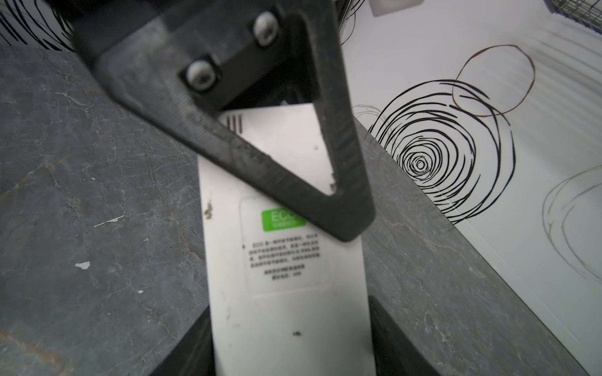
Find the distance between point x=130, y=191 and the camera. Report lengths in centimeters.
25.0
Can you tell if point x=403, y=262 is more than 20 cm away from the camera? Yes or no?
yes
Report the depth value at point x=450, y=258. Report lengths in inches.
14.8
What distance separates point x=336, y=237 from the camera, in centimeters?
7.0
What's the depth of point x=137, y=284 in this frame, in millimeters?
200
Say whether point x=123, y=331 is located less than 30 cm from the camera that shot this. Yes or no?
yes
